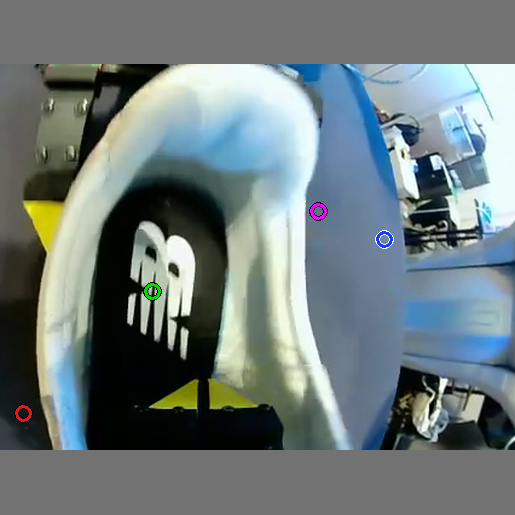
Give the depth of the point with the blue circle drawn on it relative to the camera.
11.9 inches

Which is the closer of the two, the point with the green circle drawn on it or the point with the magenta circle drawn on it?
The point with the green circle drawn on it

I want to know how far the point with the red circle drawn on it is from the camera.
3.1 inches

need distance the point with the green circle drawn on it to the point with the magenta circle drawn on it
6.8 inches

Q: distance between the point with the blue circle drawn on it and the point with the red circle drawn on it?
15.4 inches

